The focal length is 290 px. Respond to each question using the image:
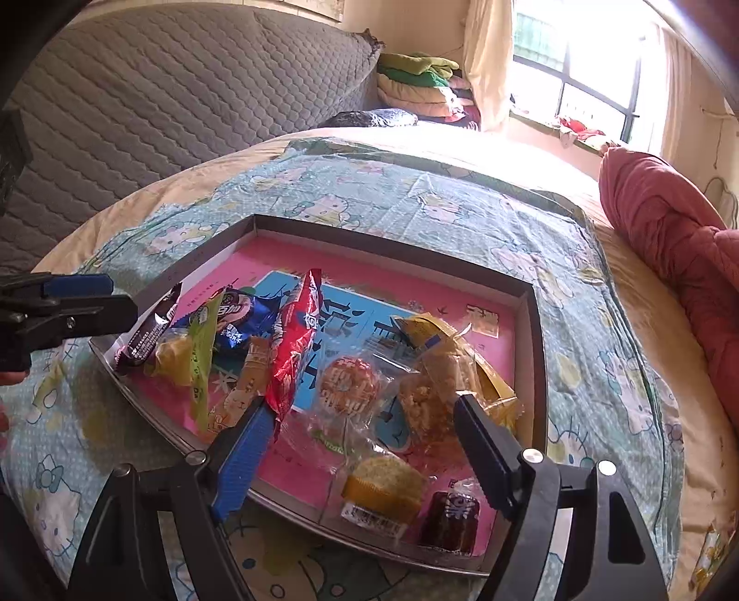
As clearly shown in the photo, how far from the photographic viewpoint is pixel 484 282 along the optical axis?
23.5 centimetres

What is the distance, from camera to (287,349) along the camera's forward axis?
131 millimetres

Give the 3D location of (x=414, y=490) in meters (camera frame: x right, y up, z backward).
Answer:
(0.020, -0.069, -0.103)

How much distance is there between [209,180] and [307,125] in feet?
2.199

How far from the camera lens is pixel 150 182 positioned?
0.454 m

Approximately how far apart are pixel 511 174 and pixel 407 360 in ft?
2.264

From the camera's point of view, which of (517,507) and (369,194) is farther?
(369,194)

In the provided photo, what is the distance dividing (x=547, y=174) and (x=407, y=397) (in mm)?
994

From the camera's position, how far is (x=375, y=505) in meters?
0.097

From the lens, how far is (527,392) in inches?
6.24

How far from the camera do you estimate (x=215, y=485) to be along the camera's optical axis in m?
0.061

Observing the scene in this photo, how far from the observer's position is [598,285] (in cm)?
29.5

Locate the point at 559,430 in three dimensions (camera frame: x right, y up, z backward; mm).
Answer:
(134, -74, -154)

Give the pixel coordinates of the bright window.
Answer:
[587,69]

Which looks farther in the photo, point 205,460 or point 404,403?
point 404,403

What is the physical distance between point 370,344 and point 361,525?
4.88 inches

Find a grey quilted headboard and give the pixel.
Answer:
(153,101)

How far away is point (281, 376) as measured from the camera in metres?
0.115

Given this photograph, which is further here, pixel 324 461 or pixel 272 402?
pixel 324 461
